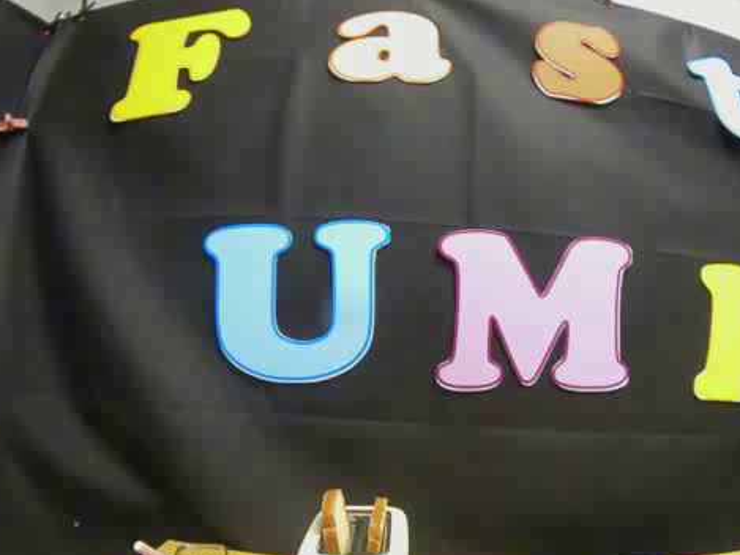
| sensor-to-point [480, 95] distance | 93 cm |
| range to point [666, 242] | 89 cm |
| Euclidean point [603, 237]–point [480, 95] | 38 cm |
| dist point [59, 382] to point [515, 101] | 103 cm |
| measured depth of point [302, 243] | 86 cm |
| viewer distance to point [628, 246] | 88 cm |
